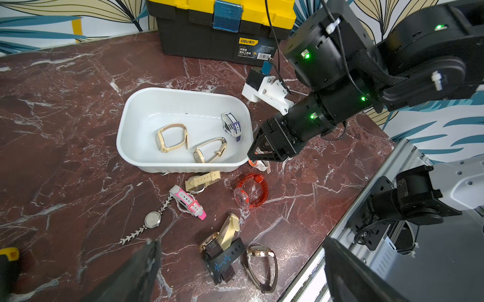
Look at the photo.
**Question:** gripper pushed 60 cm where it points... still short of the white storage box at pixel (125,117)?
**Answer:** Nope.

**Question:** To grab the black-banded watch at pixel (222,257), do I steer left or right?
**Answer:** I'm going with left.

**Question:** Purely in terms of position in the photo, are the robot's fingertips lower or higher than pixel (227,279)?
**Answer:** The robot's fingertips are higher in the photo.

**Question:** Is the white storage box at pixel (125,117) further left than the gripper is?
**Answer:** Yep.

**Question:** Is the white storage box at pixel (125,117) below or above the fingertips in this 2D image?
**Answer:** The white storage box at pixel (125,117) appears above the fingertips in the 2D image.

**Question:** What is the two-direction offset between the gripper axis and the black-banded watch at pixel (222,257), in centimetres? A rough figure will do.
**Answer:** Shift 3 cm to the left and 16 cm down.

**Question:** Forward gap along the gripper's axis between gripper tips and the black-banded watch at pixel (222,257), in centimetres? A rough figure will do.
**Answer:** Estimated 10 cm.

